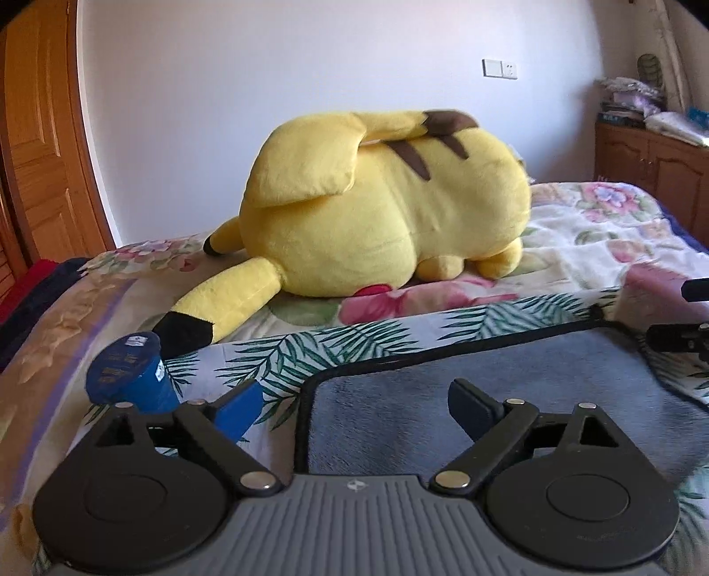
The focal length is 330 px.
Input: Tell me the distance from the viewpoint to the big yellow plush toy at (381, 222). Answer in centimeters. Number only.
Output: 34.8
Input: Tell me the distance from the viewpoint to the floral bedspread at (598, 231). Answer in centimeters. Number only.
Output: 49.1
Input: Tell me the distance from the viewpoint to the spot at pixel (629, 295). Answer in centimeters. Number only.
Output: 24.0
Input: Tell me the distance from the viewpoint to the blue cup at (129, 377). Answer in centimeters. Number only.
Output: 17.4
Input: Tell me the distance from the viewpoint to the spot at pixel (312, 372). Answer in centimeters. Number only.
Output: 25.9
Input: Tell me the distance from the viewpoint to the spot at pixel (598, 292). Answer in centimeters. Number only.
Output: 30.1
